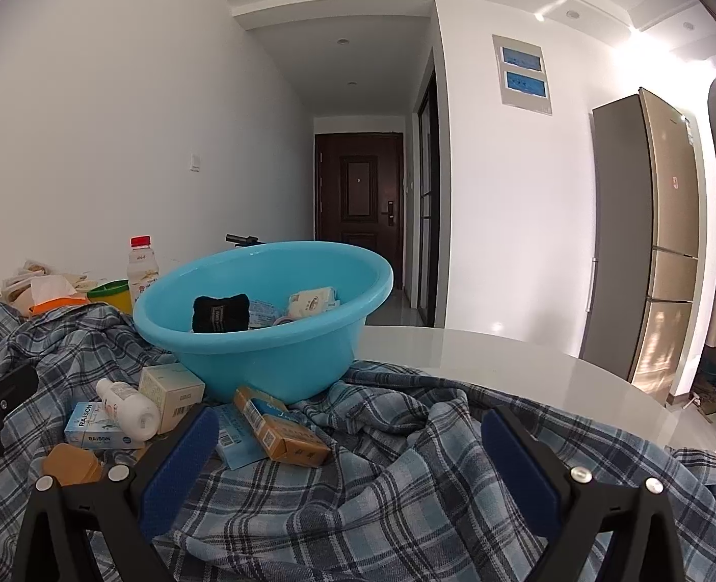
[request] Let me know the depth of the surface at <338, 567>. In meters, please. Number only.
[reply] 0.13
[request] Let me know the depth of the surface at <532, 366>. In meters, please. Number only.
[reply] 0.41
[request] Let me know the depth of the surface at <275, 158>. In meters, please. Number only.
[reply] 2.53
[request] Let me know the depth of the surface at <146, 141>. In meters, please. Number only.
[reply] 0.93
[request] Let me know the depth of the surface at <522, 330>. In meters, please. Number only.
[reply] 1.64
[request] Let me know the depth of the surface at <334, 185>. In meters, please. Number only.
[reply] 4.16
